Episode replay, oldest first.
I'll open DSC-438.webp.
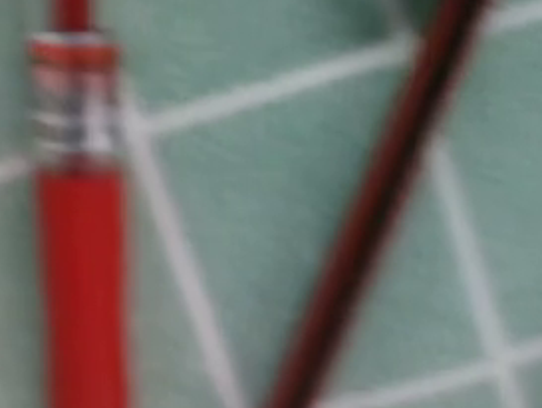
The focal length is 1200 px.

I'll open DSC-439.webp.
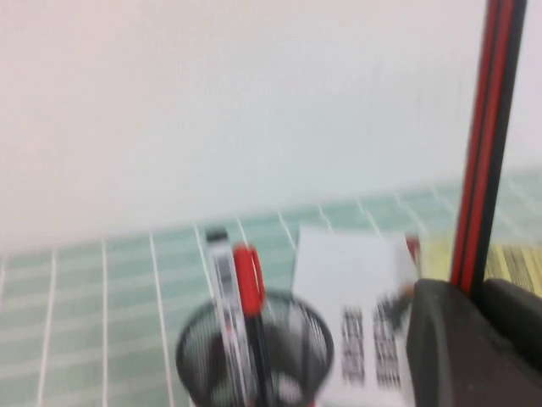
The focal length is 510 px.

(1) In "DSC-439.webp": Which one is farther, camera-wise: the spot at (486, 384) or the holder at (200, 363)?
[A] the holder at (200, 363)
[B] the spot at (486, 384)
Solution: [A]
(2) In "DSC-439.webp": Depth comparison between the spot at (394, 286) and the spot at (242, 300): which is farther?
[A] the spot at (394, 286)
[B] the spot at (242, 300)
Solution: [A]
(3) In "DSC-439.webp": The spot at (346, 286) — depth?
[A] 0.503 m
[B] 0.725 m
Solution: [A]
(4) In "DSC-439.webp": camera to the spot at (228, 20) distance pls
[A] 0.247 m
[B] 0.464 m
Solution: [B]
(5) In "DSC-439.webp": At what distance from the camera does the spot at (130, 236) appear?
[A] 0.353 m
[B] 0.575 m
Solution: [B]
